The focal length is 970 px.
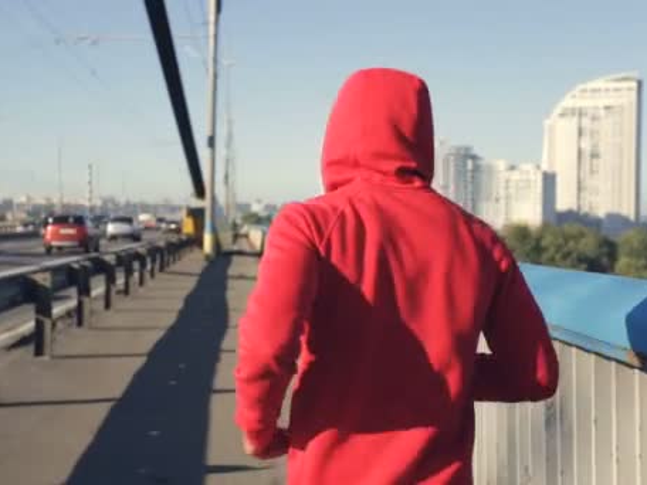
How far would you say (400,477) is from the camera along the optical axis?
2206 millimetres

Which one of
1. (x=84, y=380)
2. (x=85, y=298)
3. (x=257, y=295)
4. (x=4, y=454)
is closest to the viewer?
(x=257, y=295)

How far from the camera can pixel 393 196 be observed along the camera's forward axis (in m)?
2.30

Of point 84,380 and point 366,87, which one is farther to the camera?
point 84,380

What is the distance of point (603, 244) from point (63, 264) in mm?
19377

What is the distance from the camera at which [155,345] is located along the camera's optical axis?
36.4 feet

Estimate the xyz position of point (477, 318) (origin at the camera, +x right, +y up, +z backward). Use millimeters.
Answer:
(363, -179, -2308)

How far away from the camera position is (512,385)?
99.2 inches

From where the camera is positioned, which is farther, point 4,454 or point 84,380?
point 84,380

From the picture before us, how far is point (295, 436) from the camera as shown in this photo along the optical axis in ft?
7.55

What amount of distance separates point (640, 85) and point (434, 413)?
79662 millimetres

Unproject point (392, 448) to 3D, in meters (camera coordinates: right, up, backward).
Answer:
(0.16, -0.47, -2.21)

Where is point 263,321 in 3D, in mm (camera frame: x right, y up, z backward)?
(-133, -173, -2137)

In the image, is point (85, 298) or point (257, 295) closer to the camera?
point (257, 295)

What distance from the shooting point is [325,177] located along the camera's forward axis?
8.03 feet

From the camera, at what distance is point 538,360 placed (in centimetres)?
247

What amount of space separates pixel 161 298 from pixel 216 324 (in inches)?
196

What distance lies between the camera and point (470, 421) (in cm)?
238

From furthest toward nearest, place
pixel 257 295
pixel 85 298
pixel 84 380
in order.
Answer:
pixel 85 298, pixel 84 380, pixel 257 295

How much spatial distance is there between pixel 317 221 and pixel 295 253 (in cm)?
11

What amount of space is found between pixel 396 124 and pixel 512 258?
0.45 meters

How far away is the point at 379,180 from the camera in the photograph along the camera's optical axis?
2.34 metres

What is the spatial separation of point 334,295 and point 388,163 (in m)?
0.37
